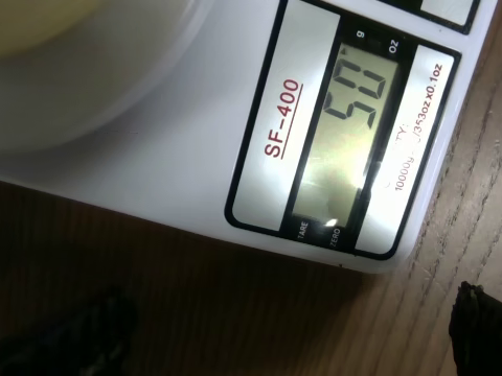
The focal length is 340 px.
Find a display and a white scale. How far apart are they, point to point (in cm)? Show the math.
Display: pixel (363, 73), depth: about 9.9 cm
White scale: pixel (275, 155), depth: about 9.9 cm
Difference across the image: about 3.5 cm
Depth difference = 9.9 - 9.9 = 0.0 cm
Straight-line distance = sqrt(difference across the image^2 + depth difference^2) = sqrt(3.5^2 + 0.0^2) = 3.5 cm
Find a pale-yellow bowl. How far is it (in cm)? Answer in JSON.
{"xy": [5, 25], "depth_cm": 7.3}
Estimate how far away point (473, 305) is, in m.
0.090
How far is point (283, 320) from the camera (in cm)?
12.9
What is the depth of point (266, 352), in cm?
13.0
